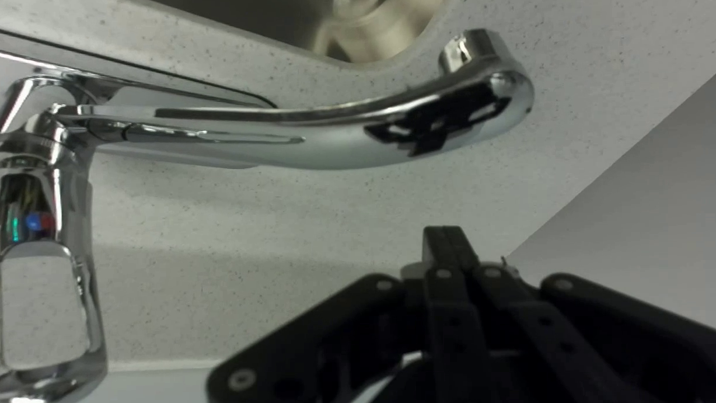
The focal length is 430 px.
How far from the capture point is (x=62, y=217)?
18.5 centimetres

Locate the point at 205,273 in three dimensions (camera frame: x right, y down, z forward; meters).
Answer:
(-0.133, 0.062, 0.373)

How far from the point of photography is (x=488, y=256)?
0.49m

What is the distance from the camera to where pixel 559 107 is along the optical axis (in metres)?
0.34

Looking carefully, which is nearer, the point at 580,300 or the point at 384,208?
the point at 580,300

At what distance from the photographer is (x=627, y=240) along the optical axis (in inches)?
19.29

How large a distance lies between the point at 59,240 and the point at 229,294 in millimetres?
208

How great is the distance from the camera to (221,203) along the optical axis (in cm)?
34.0

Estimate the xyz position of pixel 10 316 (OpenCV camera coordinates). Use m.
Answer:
(-0.121, 0.040, 0.150)

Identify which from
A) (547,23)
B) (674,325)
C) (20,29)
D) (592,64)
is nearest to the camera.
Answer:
(674,325)

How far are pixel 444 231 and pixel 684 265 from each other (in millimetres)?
426

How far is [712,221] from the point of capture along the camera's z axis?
1.450 feet

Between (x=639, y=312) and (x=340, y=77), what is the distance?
0.22 m

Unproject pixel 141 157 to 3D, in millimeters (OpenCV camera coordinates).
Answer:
(-145, -29, 287)

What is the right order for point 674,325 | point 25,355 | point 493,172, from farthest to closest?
point 493,172, point 25,355, point 674,325

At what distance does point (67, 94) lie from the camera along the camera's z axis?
228mm

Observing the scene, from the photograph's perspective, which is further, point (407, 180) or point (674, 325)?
point (407, 180)

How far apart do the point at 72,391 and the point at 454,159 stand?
0.968ft

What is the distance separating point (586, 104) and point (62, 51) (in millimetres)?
357

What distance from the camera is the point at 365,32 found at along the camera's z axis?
272mm

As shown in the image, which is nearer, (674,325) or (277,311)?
(674,325)

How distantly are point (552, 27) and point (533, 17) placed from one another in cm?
1.9

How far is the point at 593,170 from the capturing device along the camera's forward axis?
1.350 ft
